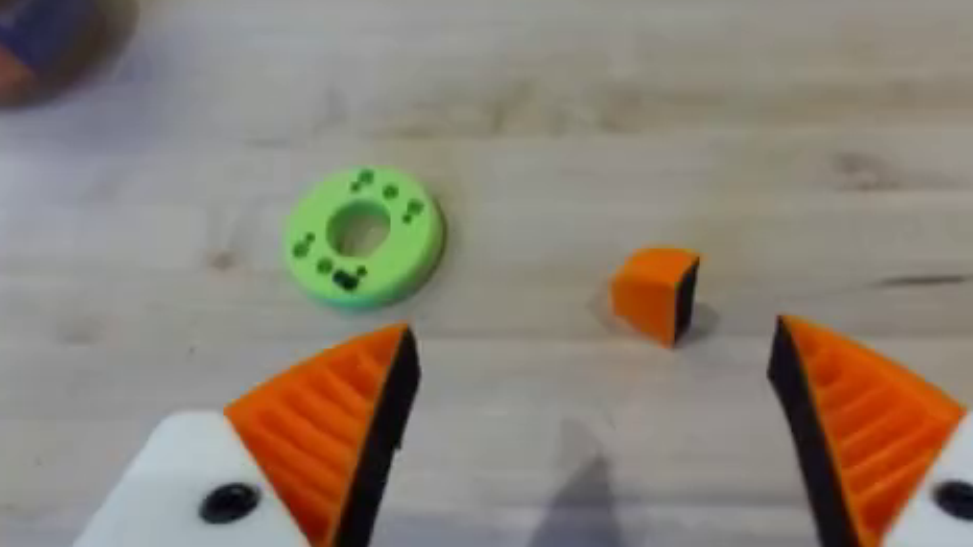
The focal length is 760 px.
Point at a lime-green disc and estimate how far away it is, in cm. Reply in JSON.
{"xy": [368, 195], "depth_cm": 44.6}
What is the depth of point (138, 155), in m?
0.494
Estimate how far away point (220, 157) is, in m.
0.489
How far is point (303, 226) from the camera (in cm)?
44.2
